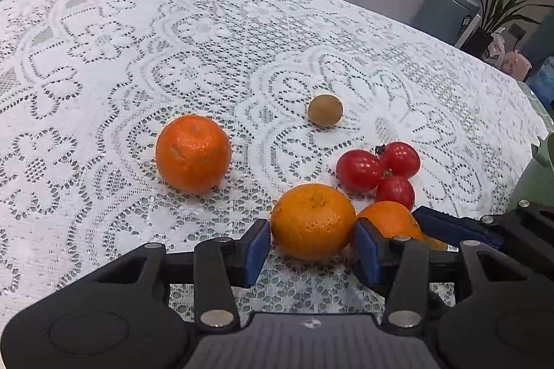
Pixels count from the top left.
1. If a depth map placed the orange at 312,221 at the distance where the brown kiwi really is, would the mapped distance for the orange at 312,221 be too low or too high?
Too high
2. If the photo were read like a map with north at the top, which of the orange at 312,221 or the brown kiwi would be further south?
The orange
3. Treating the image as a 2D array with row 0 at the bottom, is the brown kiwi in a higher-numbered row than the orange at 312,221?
Yes
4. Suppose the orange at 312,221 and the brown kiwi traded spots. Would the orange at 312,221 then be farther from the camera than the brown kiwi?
Yes
